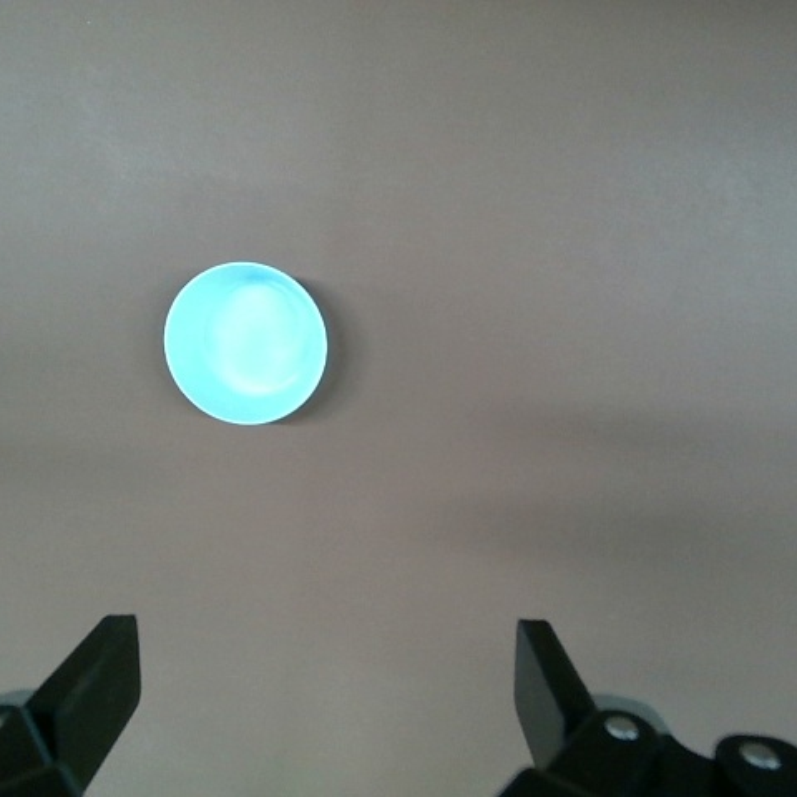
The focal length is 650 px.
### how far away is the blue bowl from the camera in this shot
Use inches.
19.9

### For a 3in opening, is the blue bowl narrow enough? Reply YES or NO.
NO

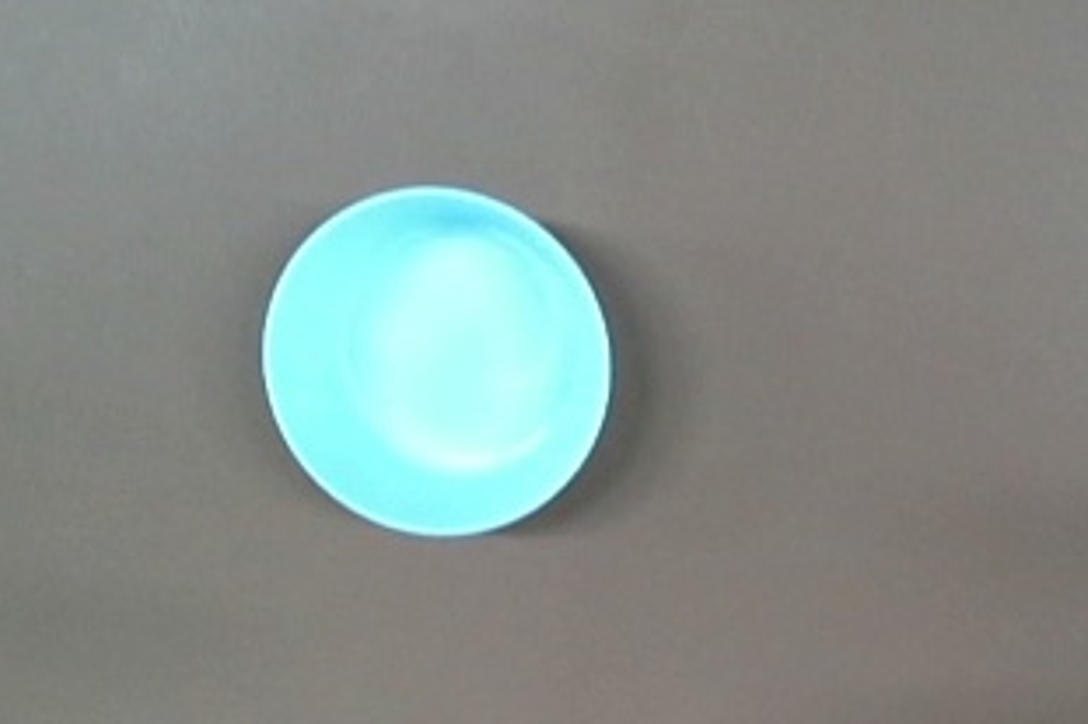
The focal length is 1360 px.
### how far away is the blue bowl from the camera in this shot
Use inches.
19.8

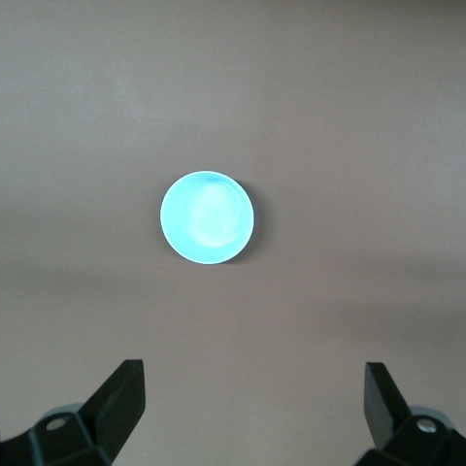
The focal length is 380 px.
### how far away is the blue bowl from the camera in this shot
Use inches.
20.4

